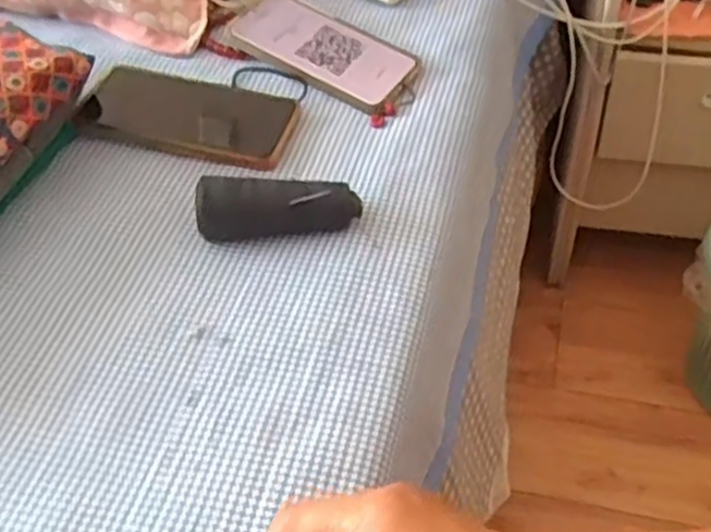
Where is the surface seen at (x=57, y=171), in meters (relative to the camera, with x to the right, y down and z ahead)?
(-0.225, -0.071, 0.578)

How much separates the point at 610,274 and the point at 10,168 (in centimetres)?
84.0

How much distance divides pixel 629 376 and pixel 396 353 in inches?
25.86

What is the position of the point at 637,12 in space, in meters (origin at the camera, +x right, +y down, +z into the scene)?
(0.327, -0.294, 0.851)

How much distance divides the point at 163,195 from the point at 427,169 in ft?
0.65

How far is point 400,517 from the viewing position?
0.924 feet

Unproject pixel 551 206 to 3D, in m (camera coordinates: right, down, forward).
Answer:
(0.287, -0.088, 1.070)

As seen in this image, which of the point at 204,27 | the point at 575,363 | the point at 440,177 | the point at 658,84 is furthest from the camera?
the point at 575,363

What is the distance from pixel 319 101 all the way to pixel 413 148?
0.10 metres

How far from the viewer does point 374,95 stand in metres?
0.62

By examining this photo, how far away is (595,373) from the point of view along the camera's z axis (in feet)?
3.33

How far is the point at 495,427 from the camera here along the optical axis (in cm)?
70.4

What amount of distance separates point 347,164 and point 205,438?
0.25m

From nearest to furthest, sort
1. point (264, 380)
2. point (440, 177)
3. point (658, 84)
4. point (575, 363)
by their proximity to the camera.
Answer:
point (264, 380), point (440, 177), point (658, 84), point (575, 363)

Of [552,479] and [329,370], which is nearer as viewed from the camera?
[329,370]

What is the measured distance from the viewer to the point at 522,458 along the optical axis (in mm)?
931

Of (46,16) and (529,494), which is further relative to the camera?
(529,494)

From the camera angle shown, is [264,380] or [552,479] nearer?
[264,380]

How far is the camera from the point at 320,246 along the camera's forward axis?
51.7cm

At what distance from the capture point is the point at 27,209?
0.56 metres

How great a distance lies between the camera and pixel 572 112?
0.91 metres

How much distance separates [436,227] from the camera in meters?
0.53

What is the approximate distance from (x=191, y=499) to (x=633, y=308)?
825 mm
